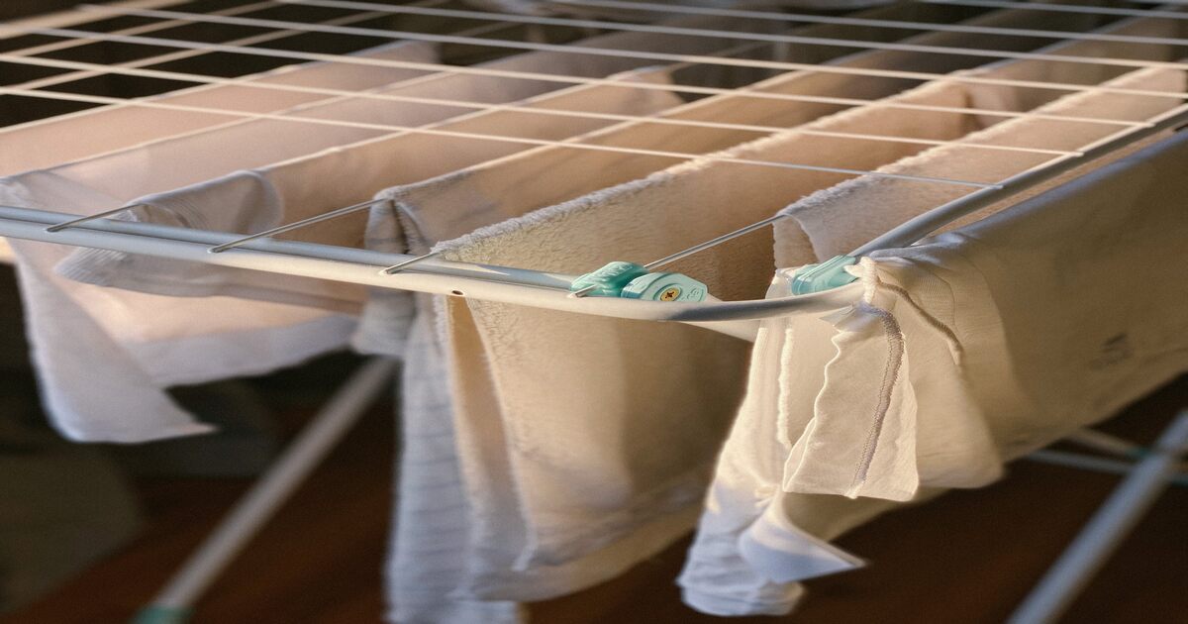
Width of the thin wire drying line at pixel (295, 226) please.
=> 0.3cm
For the thin wire drying line at pixel (295, 226) and the terry cloth towel at pixel (483, 428), which is farther from the camera?
=> The terry cloth towel is deeper.
How far from the camera would you say the white towel at pixel (634, 346) is?
=> That's 86.1cm.
